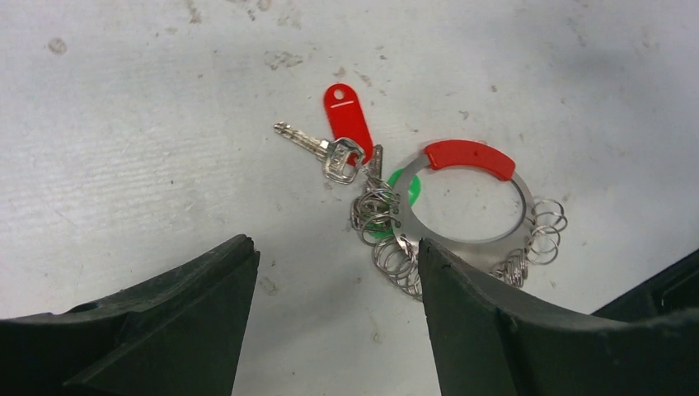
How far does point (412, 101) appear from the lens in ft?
0.76

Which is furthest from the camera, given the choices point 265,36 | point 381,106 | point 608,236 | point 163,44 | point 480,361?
point 608,236

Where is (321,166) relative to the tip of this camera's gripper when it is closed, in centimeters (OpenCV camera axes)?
(-0.9, -3.7, 5.2)

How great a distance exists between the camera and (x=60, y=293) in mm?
150

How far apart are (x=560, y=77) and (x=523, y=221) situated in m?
0.13

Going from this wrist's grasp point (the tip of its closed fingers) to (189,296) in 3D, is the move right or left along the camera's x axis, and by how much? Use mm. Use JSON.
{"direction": "left", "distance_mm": 34}

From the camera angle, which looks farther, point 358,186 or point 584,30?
point 584,30

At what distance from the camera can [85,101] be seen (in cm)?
15.8

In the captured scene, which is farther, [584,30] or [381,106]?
[584,30]

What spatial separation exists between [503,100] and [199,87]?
0.21 metres

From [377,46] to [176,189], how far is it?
0.15m

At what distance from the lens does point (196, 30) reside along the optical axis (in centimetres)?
17.9

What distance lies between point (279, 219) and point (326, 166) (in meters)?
0.04

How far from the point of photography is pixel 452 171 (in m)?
0.24

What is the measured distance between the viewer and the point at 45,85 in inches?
6.00

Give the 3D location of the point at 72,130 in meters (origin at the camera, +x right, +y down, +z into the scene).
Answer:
(-0.121, -0.032, 0.155)

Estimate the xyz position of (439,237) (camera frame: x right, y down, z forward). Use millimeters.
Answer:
(60, 22, 231)

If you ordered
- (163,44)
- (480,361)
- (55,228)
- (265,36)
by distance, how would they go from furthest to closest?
(265,36) > (163,44) > (55,228) > (480,361)

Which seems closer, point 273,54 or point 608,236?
point 273,54

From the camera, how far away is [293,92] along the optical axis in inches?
7.80

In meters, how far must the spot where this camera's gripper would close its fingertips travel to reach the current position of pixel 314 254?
0.05

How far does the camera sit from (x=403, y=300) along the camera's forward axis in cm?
21.8

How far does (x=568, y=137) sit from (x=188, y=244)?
29.6 centimetres

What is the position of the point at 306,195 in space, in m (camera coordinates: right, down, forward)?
(-0.023, -0.004, 0.197)

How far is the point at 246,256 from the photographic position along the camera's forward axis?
0.435 ft

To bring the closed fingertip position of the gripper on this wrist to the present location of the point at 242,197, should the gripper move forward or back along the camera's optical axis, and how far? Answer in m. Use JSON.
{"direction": "forward", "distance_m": 0.034}

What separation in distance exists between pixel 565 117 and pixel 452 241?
0.518 ft
